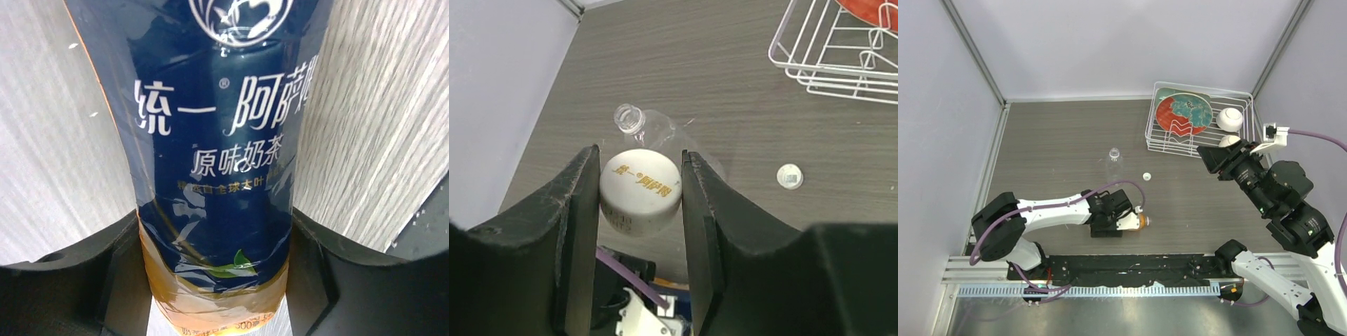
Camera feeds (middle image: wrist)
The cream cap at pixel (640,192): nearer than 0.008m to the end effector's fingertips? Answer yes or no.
No

